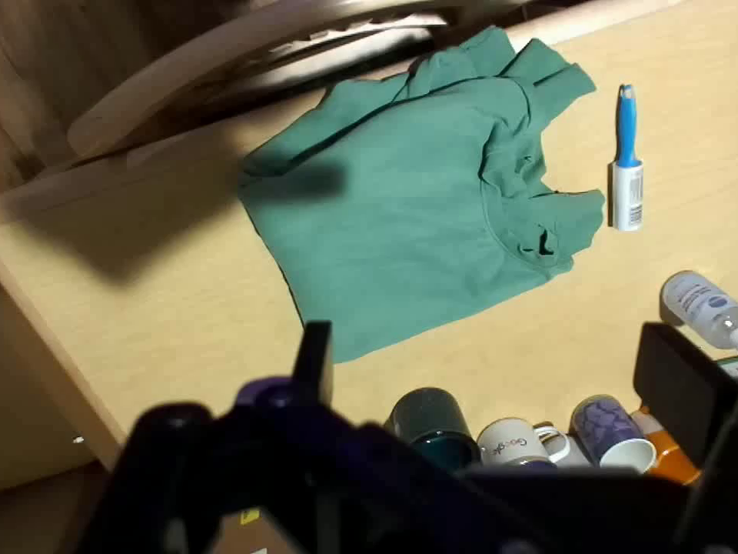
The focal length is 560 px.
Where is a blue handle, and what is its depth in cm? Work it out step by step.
Position in the image: (627, 160)
Opposite edges: (628, 85), (628, 167)
Size in pixels = 167 - 85 = 82 px
Real size ~ 8.7 cm
Depth = focal length * real size / size in pixels = 560 * 8.7 / 82 = 59.4 cm
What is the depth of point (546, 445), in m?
0.790
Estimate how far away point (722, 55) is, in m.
0.605
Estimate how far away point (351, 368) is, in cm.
71.9
